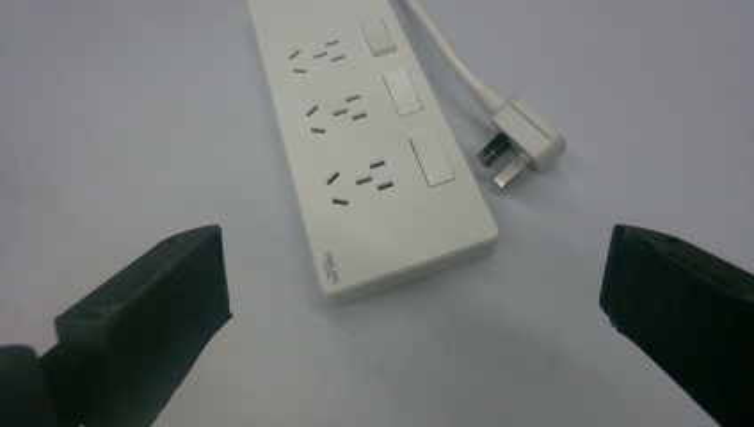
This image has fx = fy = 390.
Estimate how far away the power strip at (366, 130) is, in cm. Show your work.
Real size ~ 8.4 cm
Edge pixels: (286, 151), (441, 111)
Apparent size = sqrt((441 - 286)**2 + (151 - 111)**2) = 160 px
Distance from the camera = focal length * real size / apparent size = 390 * 8.4 / 160 = 20.5 cm
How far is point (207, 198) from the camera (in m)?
0.225
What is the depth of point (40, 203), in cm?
23.6
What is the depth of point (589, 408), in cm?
16.6
